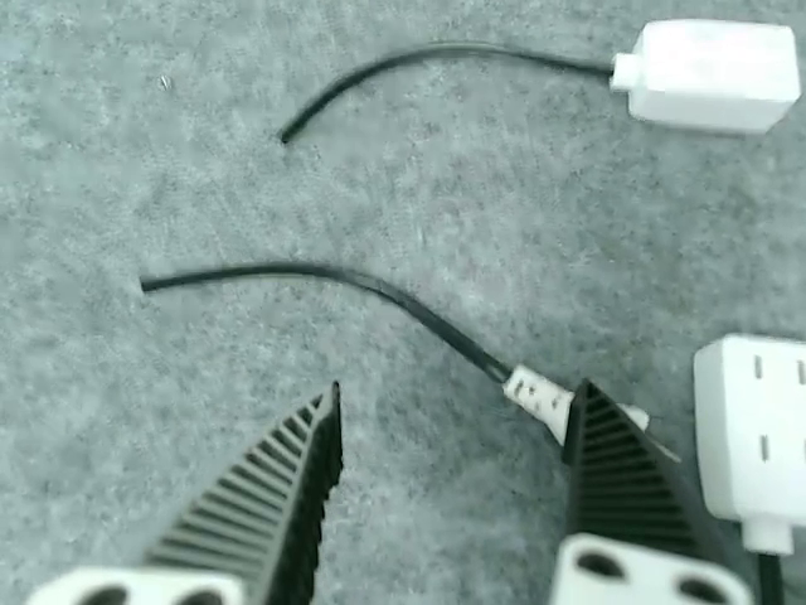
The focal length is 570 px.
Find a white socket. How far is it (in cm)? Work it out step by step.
Pixel: (753, 422)
Edges: (749, 335), (749, 550)
Size in the image = 550 - 335 = 215 px
Physical size: about 5.1 cm
Distance from the camera = focal length * physical size / size in the image = 570 * 5.1 / 215 = 13.5 cm
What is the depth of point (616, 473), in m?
0.10
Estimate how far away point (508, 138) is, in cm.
17.6
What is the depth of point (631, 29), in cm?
18.4
